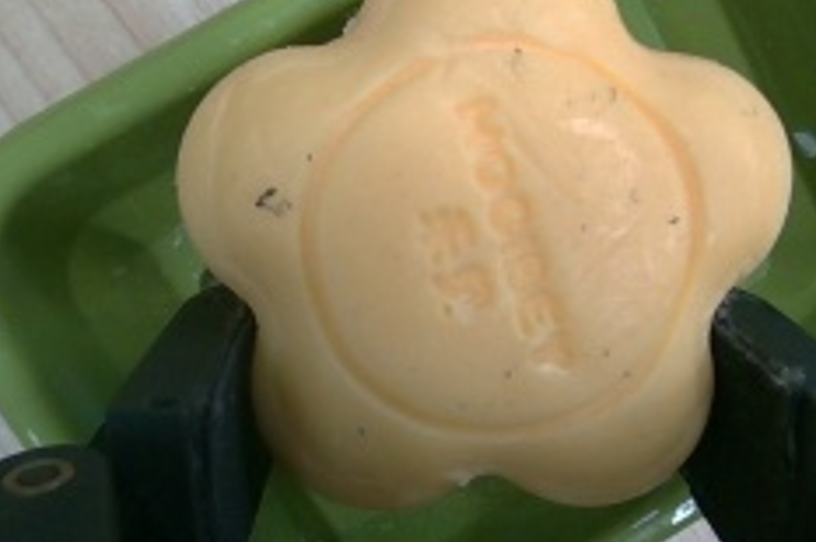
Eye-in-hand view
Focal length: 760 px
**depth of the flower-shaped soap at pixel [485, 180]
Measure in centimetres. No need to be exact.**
The flower-shaped soap at pixel [485, 180] sits 7 centimetres from the camera.

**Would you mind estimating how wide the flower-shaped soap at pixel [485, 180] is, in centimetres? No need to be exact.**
From the image, the width of the flower-shaped soap at pixel [485, 180] is estimated at 6 centimetres.

